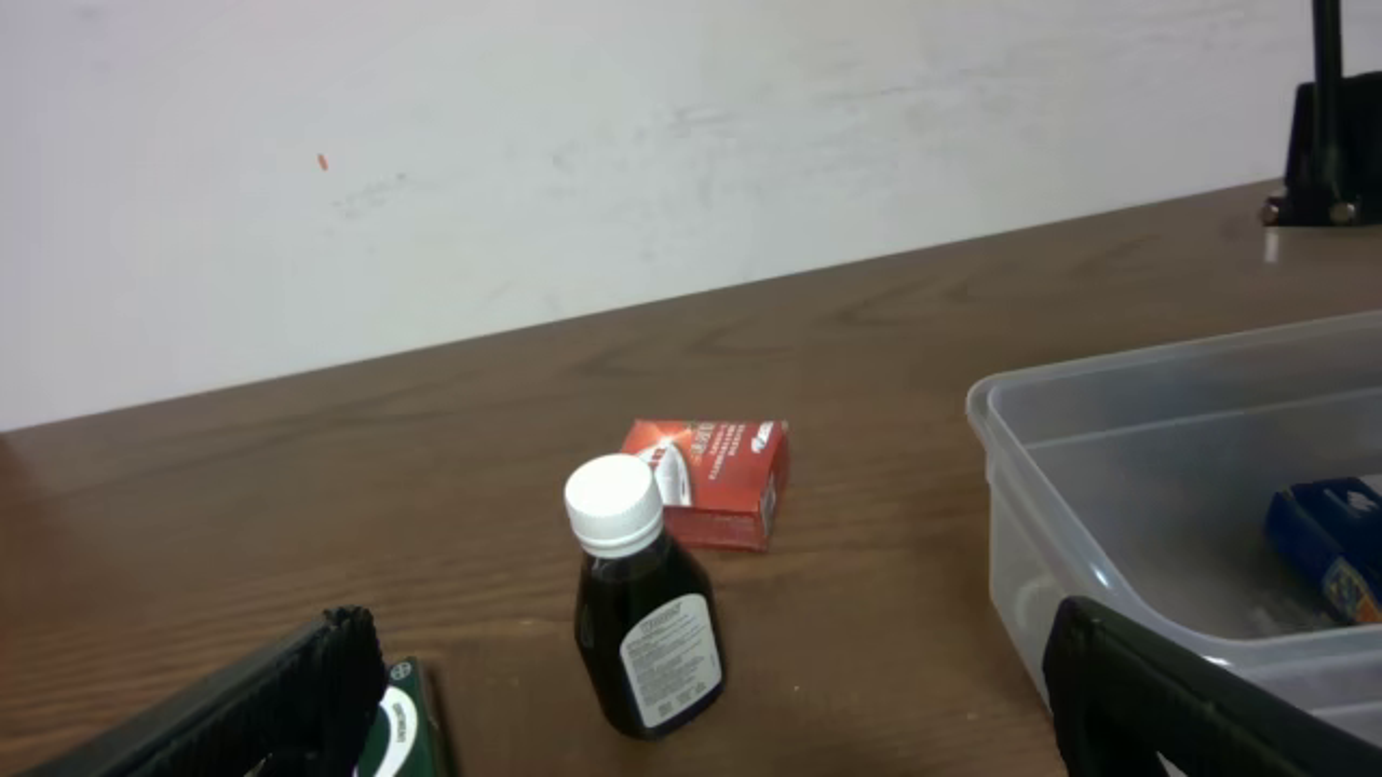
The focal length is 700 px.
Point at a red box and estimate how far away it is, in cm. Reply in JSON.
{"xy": [717, 460], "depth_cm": 35.0}
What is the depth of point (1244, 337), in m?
0.27
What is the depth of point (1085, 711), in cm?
8.6
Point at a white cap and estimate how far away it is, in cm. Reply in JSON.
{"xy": [612, 488], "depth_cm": 22.1}
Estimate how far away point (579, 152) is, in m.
0.54
